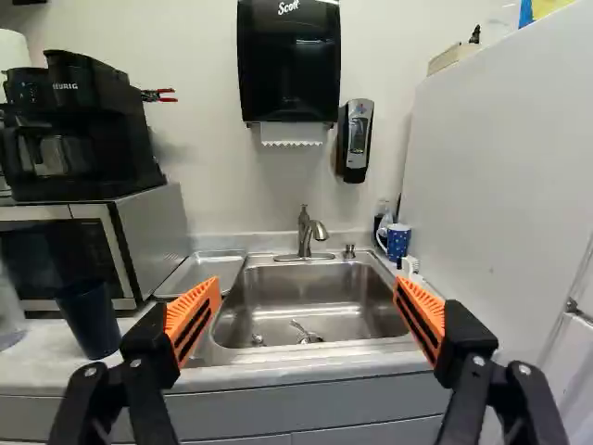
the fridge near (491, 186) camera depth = 0.507 m
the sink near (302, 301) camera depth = 0.926 m
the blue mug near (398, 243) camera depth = 0.863 m
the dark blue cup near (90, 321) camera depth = 0.447 m
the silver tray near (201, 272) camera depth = 0.834 m
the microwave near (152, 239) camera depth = 0.665 m
